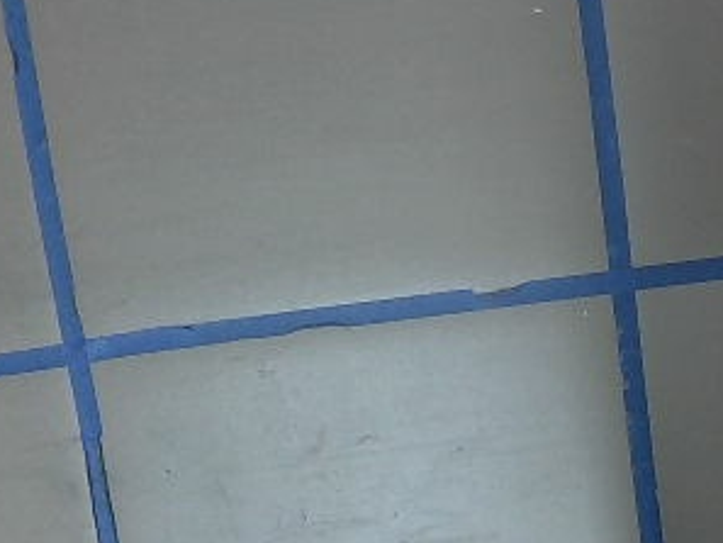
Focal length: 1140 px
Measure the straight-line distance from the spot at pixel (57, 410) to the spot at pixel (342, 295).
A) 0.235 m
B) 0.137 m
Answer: B) 0.137 m
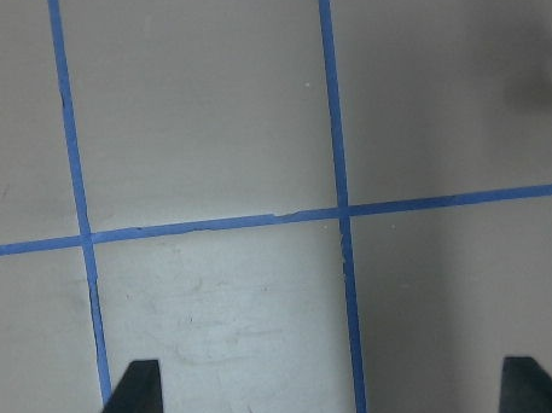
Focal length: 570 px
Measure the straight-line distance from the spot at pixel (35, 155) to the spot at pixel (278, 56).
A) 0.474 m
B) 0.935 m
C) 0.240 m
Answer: C) 0.240 m
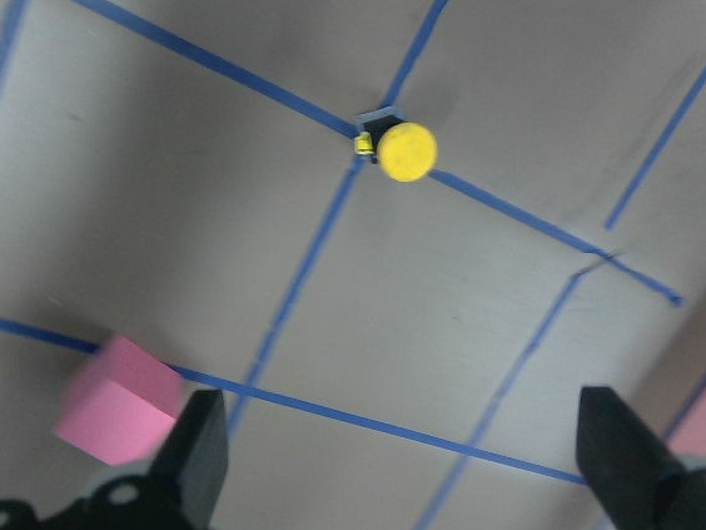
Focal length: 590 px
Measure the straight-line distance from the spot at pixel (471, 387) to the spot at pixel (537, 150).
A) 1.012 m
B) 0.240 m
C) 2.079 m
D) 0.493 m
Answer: B) 0.240 m
